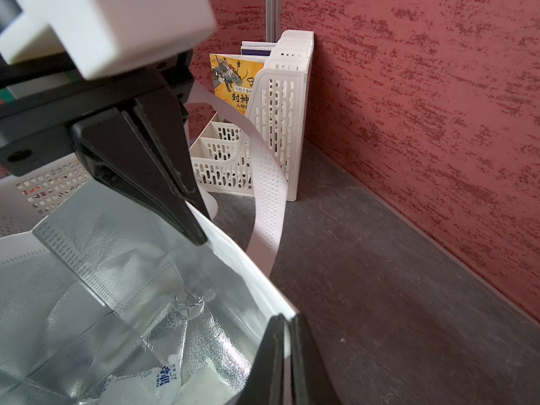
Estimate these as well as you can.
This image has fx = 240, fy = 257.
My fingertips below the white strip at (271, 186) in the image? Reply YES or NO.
YES

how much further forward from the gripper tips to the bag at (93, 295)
4.3 inches

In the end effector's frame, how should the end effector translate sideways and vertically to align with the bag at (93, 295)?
7.8 inches left, 4.2 inches down

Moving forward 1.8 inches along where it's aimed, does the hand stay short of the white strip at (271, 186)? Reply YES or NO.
YES

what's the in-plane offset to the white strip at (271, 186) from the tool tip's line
0.4 inches left, 1.2 inches up

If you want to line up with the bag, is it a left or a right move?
left

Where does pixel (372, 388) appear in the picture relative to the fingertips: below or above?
below

